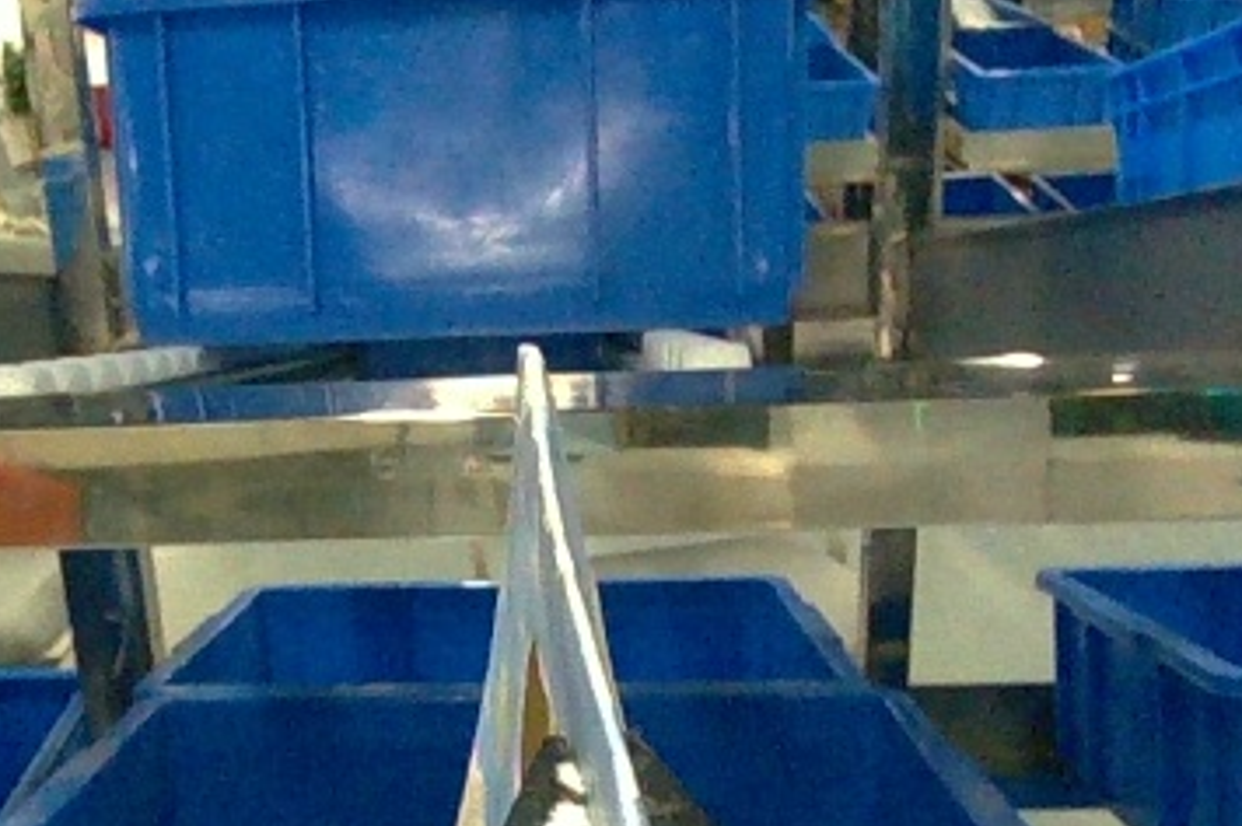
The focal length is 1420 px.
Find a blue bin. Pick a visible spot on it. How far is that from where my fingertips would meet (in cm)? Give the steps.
Where the fingertips would meet: at (584, 788), depth ≈ 10.0 cm
Blue bin: at (509, 145), depth ≈ 66.4 cm
Ahead = object depth - fingertip depth = 66.4 - 10.0 = 56.4 cm
Right of the fingertips ≈ 1.3 cm
Down from the fingertips ≈ -17.5 cm
Total distance = √(ahead² + right² + down²) = √(56.4² + 1.3² + (-17.5)²) = 59.1 cm
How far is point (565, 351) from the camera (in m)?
0.71
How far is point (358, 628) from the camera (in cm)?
120.4
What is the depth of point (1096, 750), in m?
1.08
